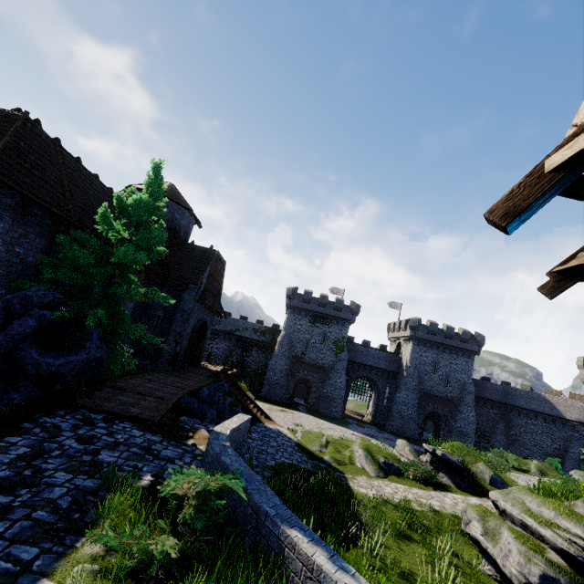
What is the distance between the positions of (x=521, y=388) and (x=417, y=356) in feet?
60.8

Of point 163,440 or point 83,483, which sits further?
point 163,440

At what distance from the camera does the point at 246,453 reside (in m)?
9.55

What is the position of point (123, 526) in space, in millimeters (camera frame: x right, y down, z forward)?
(-2444, 3410, 4238)

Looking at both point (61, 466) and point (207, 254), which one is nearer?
point (61, 466)

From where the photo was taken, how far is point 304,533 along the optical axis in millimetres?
4457

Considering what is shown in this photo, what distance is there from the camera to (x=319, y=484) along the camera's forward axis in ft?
41.7

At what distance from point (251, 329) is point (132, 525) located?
43.4 meters

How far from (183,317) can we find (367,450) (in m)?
13.9

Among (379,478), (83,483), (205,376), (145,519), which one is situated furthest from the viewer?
(205,376)

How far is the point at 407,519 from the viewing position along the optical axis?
11375mm

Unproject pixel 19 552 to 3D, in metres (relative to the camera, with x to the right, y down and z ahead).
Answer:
(-3.42, 3.27, 3.67)

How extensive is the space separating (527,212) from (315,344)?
43782 mm

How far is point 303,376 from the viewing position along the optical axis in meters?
43.8

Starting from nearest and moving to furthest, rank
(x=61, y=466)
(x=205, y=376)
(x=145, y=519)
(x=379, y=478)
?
(x=145, y=519)
(x=61, y=466)
(x=379, y=478)
(x=205, y=376)

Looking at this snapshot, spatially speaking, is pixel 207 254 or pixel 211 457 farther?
pixel 207 254

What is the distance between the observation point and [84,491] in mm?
5125

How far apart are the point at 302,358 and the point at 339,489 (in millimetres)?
32288

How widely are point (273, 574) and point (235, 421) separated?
5297 millimetres

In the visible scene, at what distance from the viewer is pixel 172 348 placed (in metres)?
19.2

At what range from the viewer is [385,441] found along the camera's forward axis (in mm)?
33688

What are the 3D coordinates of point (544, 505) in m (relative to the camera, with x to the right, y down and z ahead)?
(7.55, 6.38, 8.74)

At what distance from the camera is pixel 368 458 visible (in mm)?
15688
